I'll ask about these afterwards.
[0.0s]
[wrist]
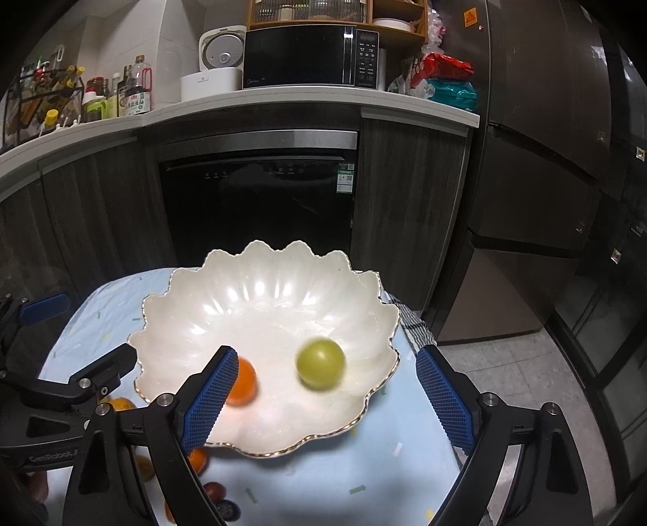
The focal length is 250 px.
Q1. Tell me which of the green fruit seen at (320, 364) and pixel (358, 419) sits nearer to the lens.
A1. pixel (358, 419)

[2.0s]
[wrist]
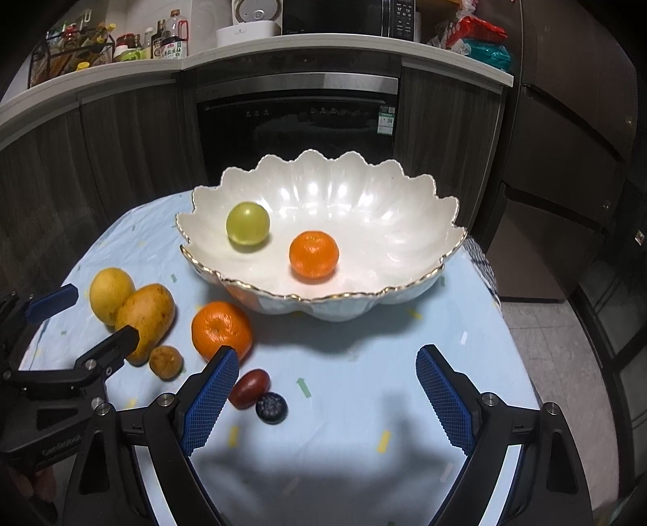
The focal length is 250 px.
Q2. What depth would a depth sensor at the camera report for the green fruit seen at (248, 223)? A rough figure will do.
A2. 23 centimetres from the camera.

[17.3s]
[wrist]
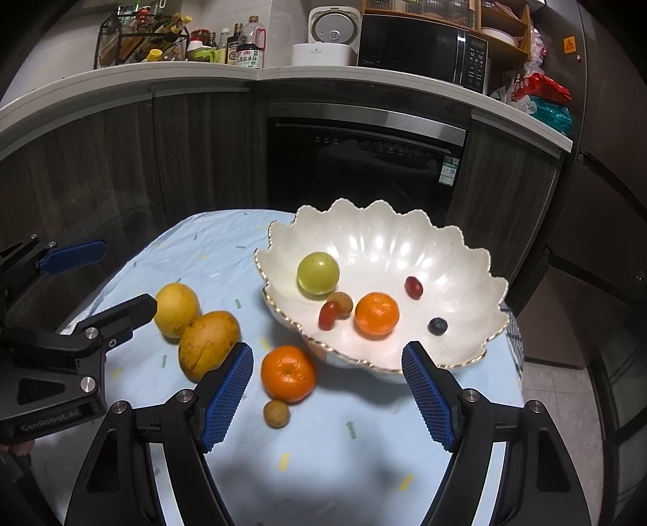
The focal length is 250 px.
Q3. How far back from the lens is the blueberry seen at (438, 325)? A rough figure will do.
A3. Roughly 25 centimetres.

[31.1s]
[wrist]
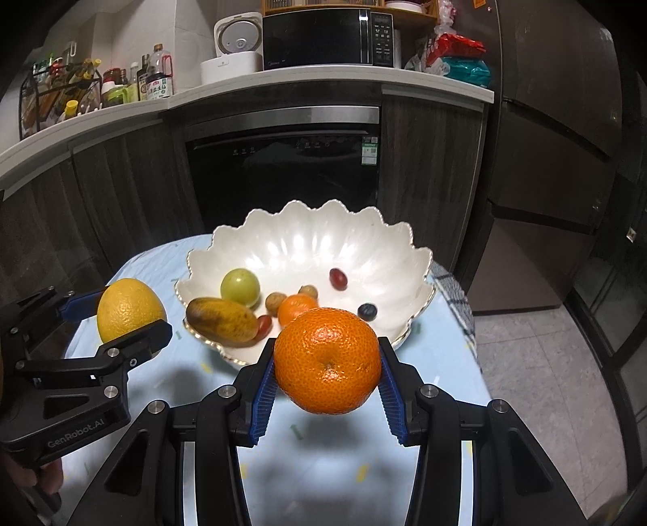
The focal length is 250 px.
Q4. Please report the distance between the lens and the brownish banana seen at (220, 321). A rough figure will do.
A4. The camera is 20 centimetres from the brownish banana seen at (220, 321).

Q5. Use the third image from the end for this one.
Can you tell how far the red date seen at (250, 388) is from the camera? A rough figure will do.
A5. Roughly 15 centimetres.

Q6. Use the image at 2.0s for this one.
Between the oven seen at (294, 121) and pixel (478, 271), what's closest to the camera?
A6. Should be pixel (478, 271).

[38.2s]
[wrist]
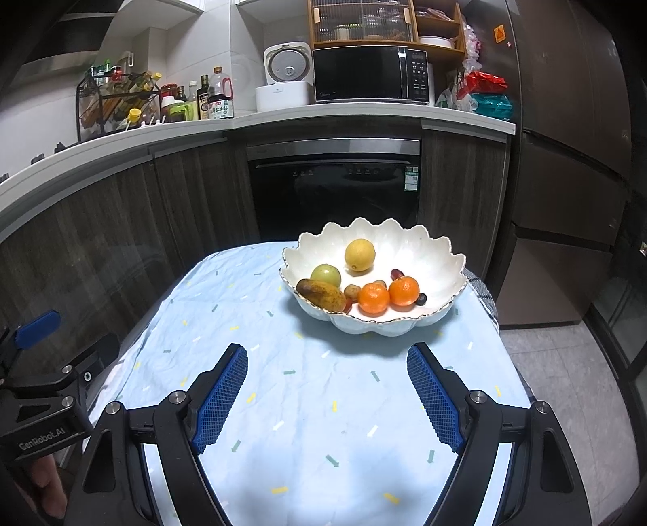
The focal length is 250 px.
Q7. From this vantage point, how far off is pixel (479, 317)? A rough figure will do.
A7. It's 32 centimetres away.

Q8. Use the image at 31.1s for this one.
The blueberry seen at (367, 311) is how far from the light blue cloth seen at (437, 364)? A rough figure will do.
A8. Approximately 9 centimetres.

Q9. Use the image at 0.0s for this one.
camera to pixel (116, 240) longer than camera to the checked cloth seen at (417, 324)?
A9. Yep.

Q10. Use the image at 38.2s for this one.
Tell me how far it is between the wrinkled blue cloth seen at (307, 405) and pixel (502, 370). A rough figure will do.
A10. About 24 centimetres apart.

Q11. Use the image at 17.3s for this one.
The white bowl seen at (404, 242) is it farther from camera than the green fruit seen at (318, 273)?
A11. Yep.

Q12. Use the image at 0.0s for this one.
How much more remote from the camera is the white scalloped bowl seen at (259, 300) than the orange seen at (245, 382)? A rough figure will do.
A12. The gap is 14 centimetres.

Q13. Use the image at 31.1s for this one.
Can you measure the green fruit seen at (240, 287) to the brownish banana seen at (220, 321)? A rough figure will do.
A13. It comes to 7 centimetres.

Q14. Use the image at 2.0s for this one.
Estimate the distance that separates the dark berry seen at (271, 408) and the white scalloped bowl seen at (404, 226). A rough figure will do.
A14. 24 centimetres or so.

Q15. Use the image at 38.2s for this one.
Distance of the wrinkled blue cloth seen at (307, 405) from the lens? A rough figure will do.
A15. Around 24 centimetres.

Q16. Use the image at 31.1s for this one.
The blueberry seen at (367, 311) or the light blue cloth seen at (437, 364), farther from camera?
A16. The blueberry is more distant.

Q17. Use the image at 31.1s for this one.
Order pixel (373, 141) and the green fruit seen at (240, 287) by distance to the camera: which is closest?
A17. Pretty sure it's the green fruit seen at (240, 287).

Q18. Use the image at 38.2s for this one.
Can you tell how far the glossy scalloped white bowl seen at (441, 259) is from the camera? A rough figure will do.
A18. I'd say 39 centimetres.

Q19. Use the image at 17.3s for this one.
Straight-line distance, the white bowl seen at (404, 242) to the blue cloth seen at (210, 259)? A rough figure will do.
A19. Estimated: 29 centimetres.

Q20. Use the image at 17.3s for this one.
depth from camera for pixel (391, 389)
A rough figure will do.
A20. I'd say 21 centimetres.

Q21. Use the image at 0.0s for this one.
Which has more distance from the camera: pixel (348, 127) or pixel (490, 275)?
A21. Pixel (490, 275).

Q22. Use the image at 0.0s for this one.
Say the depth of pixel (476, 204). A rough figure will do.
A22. Somewhere near 60 centimetres.

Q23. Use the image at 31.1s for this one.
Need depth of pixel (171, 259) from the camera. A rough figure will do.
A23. It's 38 centimetres away.

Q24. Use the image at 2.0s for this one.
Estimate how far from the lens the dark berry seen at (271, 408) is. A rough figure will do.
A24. 14 centimetres.

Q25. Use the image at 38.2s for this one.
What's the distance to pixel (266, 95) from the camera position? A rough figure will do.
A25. Looks like 82 centimetres.

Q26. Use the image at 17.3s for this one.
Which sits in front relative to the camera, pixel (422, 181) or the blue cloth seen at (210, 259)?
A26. That would be the blue cloth seen at (210, 259).

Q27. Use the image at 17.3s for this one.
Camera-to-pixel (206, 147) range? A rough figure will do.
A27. I'd say 51 centimetres.

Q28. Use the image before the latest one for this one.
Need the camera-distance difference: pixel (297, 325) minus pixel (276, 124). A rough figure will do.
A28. Roughly -48 centimetres.

